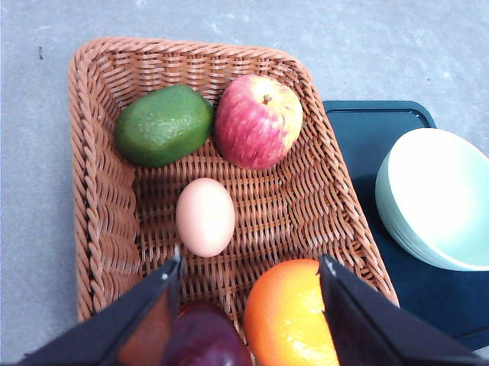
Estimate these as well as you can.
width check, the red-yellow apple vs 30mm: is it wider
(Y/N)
Y.
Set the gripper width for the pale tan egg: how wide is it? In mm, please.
~42mm.
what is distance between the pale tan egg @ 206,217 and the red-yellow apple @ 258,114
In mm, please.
~85mm.
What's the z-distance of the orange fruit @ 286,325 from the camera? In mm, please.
~210mm.
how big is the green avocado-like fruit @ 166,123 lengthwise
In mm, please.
~79mm.
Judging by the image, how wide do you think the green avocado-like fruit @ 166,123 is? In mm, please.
~52mm.
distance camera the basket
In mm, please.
~301mm.
